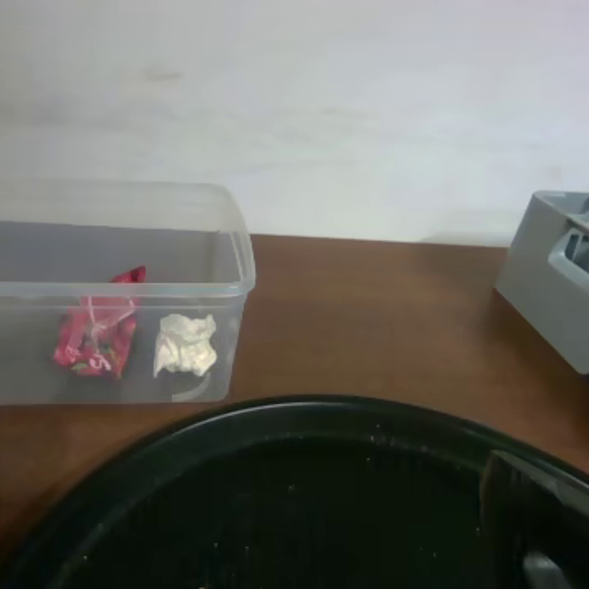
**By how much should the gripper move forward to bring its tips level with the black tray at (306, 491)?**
15.2 cm

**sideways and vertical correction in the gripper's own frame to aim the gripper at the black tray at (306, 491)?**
Right: 4.6 cm, down: 16.1 cm

